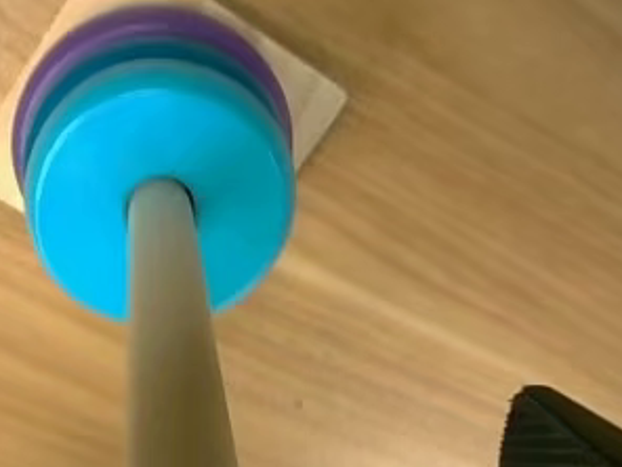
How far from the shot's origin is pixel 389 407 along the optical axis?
0.31m

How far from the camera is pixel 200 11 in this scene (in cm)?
22.1

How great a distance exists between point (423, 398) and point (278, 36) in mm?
144

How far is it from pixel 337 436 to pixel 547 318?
8.5 centimetres

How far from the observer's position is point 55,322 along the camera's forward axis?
0.27 m

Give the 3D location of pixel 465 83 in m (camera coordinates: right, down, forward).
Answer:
(0.048, -0.048, 0.268)

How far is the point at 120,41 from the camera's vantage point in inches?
7.60

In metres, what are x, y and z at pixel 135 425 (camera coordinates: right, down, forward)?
(-0.023, 0.025, 0.105)

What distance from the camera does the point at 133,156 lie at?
17.3cm

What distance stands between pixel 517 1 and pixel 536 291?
102 millimetres

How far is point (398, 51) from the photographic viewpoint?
10.20 inches

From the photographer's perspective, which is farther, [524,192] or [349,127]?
[524,192]

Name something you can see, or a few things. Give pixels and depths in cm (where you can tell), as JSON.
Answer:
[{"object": "dark blue ring", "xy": [127, 57]}, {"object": "peg", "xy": [173, 386], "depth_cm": 11.0}, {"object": "purple ring", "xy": [150, 22]}, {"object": "light blue ring", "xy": [74, 194]}]

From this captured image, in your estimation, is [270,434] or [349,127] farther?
[270,434]

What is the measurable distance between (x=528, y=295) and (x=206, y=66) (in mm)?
164

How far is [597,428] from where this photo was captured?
8.8 centimetres

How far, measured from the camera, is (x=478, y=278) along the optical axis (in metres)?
0.30

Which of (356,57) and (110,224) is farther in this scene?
(356,57)
